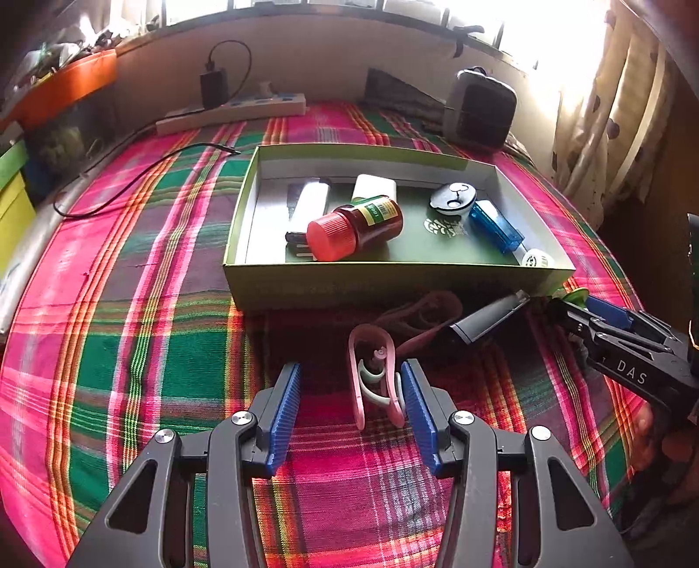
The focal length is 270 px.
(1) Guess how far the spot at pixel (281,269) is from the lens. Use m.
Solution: Roughly 0.116 meters
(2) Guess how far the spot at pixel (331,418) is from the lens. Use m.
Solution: Roughly 0.116 meters
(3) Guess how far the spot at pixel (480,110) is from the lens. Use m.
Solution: Roughly 0.298 meters
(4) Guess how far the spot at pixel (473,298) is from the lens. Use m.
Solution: Roughly 0.152 meters
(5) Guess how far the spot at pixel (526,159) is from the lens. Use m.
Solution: Roughly 0.405 meters
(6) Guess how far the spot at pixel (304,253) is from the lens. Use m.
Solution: Roughly 0.168 meters
